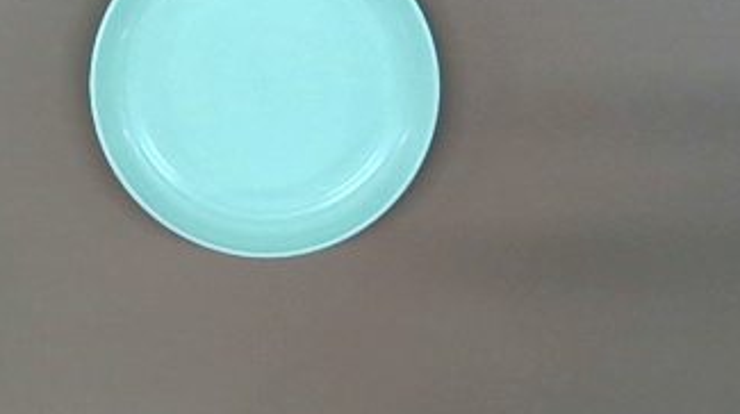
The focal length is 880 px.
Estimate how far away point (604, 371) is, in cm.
57.0
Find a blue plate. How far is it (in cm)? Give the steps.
Pixel: (265, 73)
Edge pixels: (92, 86), (438, 86)
Size in the image = 438 - 92 = 346 px
Actual size ≈ 19.7 cm
Depth = focal length · actual size / size in the image = 880 · 19.7 / 346 = 50.1 cm
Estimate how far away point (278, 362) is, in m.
0.574
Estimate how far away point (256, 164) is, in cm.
53.2
